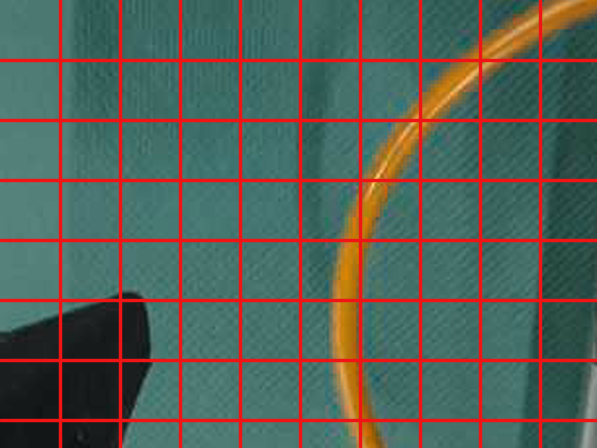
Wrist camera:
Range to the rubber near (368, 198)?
approx. 0.211 meters
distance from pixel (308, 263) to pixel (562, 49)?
approx. 0.059 meters
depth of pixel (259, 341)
approx. 0.240 meters
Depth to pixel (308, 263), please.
approx. 0.232 meters
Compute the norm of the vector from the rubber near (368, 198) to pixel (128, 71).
approx. 0.046 meters
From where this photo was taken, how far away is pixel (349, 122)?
approx. 0.218 meters
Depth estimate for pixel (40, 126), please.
approx. 0.221 meters
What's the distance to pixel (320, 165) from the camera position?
approx. 0.222 meters
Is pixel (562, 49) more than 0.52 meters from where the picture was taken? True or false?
false
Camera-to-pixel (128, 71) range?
approx. 0.216 meters
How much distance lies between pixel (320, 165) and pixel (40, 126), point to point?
approx. 0.048 meters
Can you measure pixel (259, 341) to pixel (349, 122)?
approx. 0.048 meters
